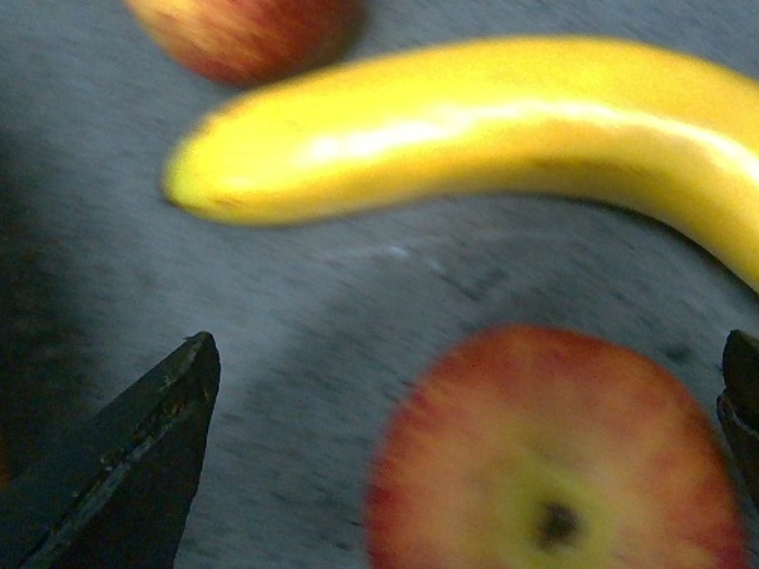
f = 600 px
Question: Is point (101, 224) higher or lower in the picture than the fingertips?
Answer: higher

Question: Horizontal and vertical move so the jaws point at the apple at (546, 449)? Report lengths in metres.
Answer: right by 0.014 metres, down by 0.011 metres

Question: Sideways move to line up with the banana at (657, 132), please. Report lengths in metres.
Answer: right by 0.050 metres

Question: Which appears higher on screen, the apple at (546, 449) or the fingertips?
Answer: the fingertips

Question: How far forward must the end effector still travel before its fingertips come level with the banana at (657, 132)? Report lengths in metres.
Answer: 0.055 metres

